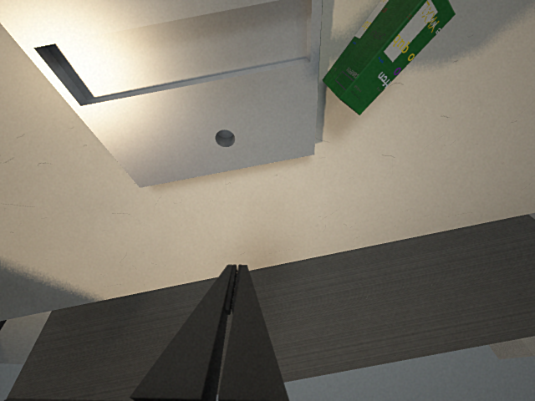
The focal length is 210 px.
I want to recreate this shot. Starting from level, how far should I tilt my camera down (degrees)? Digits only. 42
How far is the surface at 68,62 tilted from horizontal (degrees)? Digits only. 0
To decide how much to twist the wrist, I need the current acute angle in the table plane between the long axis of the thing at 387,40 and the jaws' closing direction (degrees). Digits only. 56
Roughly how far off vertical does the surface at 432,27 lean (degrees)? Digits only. 90
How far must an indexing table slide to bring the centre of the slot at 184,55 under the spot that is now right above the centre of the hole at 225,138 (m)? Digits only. 0.069
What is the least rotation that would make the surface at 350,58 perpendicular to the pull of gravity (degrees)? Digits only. 90
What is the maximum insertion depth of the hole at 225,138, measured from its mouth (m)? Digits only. 0.017
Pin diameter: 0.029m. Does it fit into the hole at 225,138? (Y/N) N
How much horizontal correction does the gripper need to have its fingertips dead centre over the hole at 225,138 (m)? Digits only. 0.009
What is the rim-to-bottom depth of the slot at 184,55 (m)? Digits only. 0.011
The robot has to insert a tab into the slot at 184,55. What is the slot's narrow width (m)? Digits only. 0.037
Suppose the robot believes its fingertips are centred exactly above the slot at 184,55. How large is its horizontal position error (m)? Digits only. 0.066
